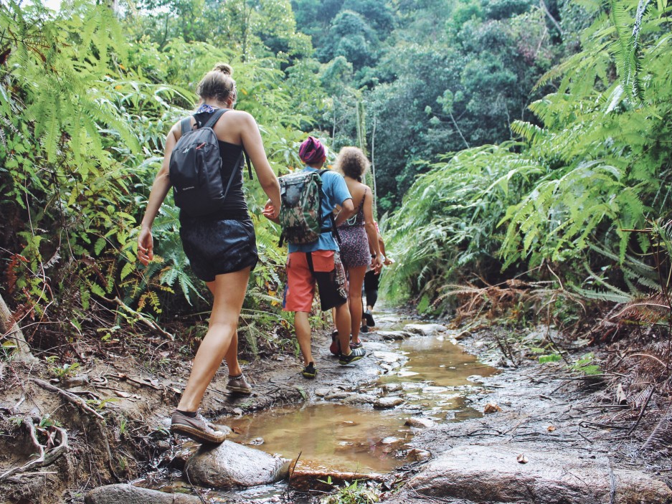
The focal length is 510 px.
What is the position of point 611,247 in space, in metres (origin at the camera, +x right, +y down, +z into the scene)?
(2.42, -0.04, 4.50)

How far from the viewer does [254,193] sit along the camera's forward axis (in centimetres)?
473

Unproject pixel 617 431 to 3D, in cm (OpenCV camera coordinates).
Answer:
(135, 86, 246)

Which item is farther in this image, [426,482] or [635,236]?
[635,236]

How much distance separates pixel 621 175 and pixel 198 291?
11.3 ft

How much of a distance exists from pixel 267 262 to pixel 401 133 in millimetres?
24080

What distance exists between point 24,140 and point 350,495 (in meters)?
2.97

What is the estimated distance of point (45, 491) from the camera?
6.57 ft

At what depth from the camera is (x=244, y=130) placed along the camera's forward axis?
284 cm

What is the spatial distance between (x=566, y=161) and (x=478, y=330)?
2.38m

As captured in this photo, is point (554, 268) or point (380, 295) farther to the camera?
point (380, 295)

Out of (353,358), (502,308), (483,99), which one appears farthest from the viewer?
(483,99)

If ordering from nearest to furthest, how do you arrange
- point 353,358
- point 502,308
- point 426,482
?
point 426,482
point 353,358
point 502,308

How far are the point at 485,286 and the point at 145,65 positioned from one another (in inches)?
223

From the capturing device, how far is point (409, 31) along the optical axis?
4161cm

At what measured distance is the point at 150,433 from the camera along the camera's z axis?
270cm

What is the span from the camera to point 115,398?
270 centimetres

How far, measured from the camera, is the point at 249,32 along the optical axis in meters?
15.2

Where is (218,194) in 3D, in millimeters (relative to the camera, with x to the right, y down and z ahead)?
(-626, -305, 2705)

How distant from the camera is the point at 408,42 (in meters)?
38.3

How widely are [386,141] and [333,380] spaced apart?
1004 inches

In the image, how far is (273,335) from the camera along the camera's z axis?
4.79m

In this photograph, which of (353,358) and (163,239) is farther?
(353,358)
